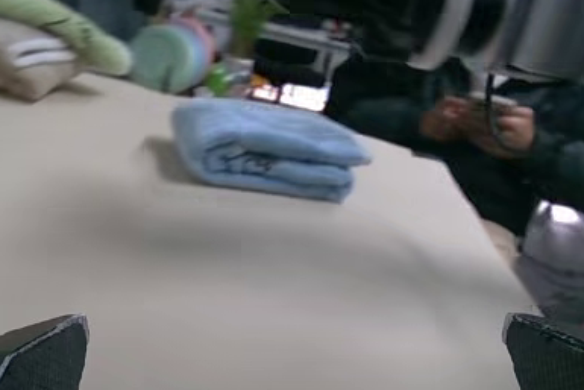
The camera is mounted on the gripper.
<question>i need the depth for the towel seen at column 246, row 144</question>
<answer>46.4 cm</answer>
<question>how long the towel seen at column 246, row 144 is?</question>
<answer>15.6 cm</answer>
